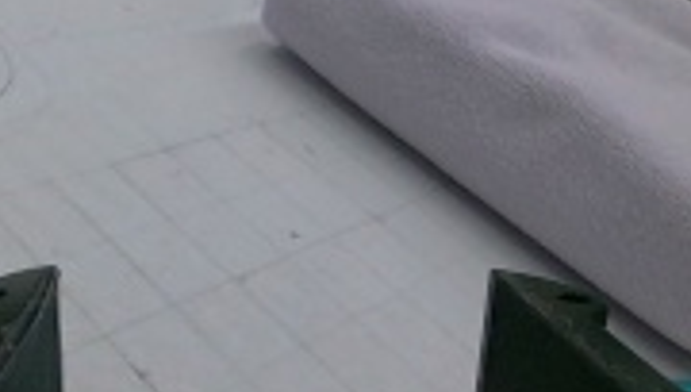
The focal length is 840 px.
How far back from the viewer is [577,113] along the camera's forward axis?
246 mm

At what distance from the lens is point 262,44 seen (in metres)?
0.31

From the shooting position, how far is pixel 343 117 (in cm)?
28.4

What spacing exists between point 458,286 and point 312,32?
0.10 m

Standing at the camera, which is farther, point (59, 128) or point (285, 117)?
point (285, 117)

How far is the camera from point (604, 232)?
0.786 ft

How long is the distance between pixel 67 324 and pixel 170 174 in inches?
2.62

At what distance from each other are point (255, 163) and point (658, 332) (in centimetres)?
12.0

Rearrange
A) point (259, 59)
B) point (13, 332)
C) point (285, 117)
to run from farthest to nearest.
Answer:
point (259, 59) > point (285, 117) > point (13, 332)

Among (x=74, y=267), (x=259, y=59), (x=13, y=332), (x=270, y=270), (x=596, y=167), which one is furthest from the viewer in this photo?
(x=259, y=59)

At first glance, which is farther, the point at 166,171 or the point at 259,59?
the point at 259,59

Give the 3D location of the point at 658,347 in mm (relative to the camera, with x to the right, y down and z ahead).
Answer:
(84, 42, 243)

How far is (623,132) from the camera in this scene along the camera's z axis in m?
0.24

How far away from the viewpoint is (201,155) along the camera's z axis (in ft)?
0.77

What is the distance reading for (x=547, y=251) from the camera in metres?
0.26

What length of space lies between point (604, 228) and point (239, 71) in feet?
0.41

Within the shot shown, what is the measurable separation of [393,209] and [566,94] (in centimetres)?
5.6

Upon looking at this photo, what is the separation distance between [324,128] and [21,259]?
0.12m

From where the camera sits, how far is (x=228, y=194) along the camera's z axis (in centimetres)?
22.4

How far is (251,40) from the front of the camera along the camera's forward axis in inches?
12.08

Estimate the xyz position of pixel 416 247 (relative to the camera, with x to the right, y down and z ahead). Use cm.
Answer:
(1.9, 1.5, 23.9)

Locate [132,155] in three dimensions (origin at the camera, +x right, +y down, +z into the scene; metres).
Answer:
(-0.057, -0.011, 0.221)
